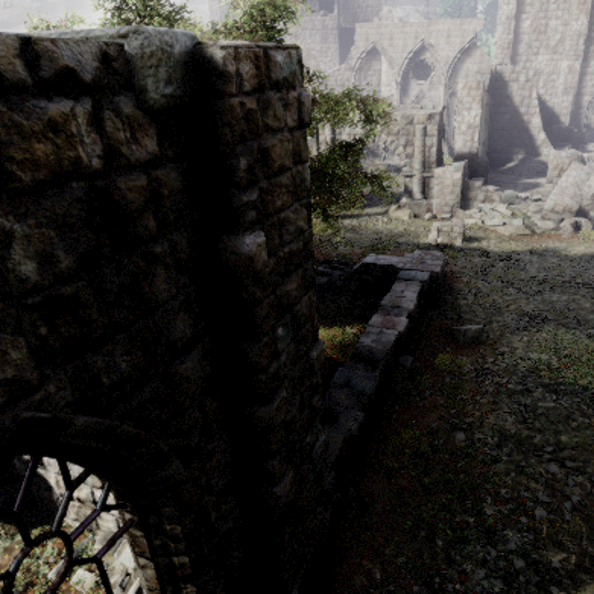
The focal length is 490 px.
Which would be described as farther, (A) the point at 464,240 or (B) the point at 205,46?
(A) the point at 464,240

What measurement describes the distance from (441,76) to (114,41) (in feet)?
135

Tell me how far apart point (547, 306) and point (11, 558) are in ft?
44.3

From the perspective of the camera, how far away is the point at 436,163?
22599 millimetres

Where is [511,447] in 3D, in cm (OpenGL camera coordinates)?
(399, -277, -870)

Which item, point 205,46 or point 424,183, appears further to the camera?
point 424,183

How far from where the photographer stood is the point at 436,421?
9546 mm

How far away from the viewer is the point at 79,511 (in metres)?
7.78

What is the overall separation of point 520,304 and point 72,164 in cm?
1373

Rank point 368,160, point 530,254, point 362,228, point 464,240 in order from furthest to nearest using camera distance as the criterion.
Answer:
point 368,160
point 362,228
point 464,240
point 530,254

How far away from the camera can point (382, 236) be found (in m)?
21.3

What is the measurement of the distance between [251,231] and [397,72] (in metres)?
40.6

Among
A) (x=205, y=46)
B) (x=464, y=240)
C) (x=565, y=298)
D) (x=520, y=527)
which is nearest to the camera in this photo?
(x=205, y=46)

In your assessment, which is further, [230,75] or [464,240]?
[464,240]

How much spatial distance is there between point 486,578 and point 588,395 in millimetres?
5097

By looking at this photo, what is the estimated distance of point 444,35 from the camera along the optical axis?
36903 millimetres

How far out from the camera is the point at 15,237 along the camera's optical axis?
2.54m

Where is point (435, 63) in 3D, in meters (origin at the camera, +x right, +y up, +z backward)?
(11.38, 19.13, -38.18)

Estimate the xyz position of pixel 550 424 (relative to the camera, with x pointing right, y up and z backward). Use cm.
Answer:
(500, -250, -914)

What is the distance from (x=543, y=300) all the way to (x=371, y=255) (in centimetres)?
542

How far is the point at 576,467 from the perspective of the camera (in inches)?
319

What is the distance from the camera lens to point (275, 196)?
4237 mm

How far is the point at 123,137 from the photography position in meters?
3.07
